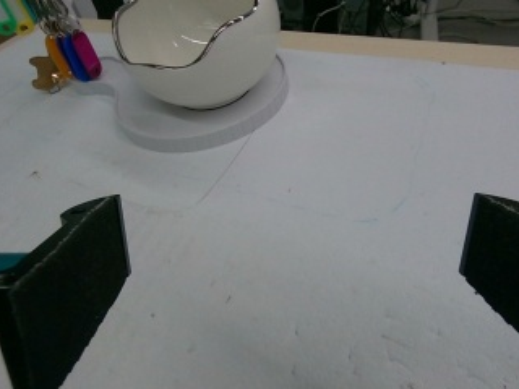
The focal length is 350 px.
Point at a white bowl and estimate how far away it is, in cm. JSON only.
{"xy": [180, 72], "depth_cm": 24.8}
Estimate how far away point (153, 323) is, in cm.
19.9
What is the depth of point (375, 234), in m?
0.215
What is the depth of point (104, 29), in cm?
54.8
